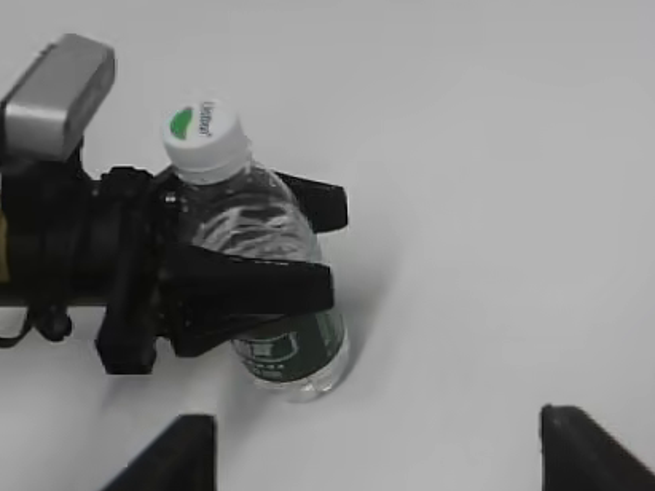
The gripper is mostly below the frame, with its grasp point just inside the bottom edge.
**Is the pointing axis of your fingers within 4.4 centimetres of the dark green label at pixel (289, 346)? (Y/N)**
N

**Distance the end effector must still advance to draw even with the dark green label at pixel (289, 346) in centimetres?**
23.5

